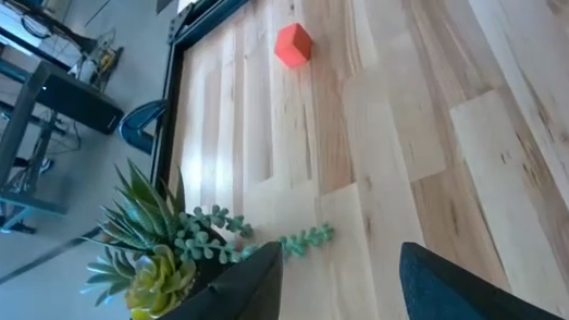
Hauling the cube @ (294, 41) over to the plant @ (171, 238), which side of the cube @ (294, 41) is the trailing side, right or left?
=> Right.
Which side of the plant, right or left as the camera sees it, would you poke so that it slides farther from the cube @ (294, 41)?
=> Right.
